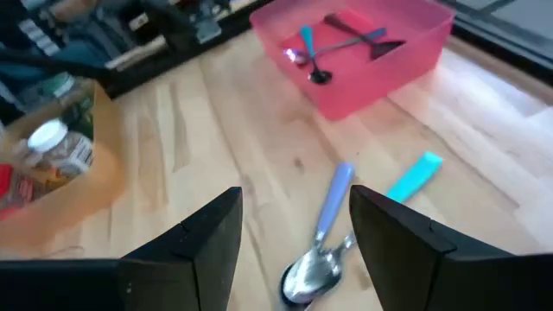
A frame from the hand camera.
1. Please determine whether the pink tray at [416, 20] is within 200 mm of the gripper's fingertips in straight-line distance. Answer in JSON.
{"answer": false}
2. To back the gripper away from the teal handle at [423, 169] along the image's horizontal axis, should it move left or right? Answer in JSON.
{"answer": "left"}
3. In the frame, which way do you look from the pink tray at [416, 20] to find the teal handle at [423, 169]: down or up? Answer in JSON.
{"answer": "down"}
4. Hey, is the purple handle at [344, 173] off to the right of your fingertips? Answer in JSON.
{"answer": true}
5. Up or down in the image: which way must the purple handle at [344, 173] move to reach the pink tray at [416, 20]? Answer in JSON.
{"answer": "up"}
